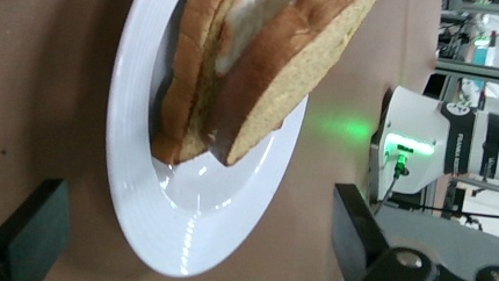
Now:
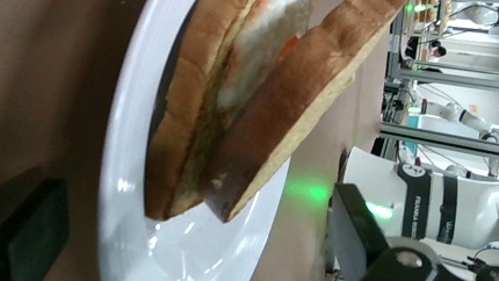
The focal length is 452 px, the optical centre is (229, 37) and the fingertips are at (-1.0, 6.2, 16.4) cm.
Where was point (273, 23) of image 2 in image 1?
out of view
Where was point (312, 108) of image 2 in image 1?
[287, 76]
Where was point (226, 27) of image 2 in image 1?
[215, 7]
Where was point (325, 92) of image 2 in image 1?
[297, 62]
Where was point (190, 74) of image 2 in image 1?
[189, 47]
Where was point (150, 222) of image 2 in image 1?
[164, 167]
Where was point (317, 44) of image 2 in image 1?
[284, 24]
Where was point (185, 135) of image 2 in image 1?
[188, 97]
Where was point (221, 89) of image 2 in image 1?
[217, 58]
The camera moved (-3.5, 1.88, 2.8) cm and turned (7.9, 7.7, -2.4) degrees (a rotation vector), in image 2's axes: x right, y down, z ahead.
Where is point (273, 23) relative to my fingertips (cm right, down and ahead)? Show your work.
In image 1: out of view, so can't triangulate
Depth ≈ 20.7 cm
Right of the camera = (x − centre x) × depth / focal length = (273 − 229) × 20.7 / 452 = 2.0 cm
Down from the camera = (y − centre y) × depth / focal length = (23 − 37) × 20.7 / 452 = -0.6 cm
Offset = (right, down, depth) − fingertips = (2.0, -0.6, 20.7) − (-1.0, 6.2, 16.4) = (3.0, -6.8, 4.3) cm
Between the fingers? no
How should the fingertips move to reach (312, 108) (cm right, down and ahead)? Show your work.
In image 1: (287, 76)
Lens distortion: small
Corrected for the turn = (287, 76) rotated by (-7.9, -7.7, 2.4) degrees = (223, 141)
Disparity in x = 223 − 312 = -89 px
Pixels from centre = 223 − 229 = -6 px
Depth = (focal length × move right − pixels from centre × move ahead) / disparity = (452 × (-3.5) − (-6) × 2.8) / (-89) = (-1582 − (-16.8)) / (-89) = -1565.2 / (-89) = 17.6 cm
Right of the camera = (x − centre x) × depth / focal length = (312 − 229) × 17.6 / 452 = 3.2 cm
Down from the camera = (y − centre y) × depth / focal length = (108 − 37) × 17.6 / 452 = 2.8 cm
Offset = (right, down, depth) − fingertips = (3.2, 2.8, 17.6) − (-1.0, 6.2, 16.4) = (4.2, -3.4, 1.2) cm
Between the fingers? no
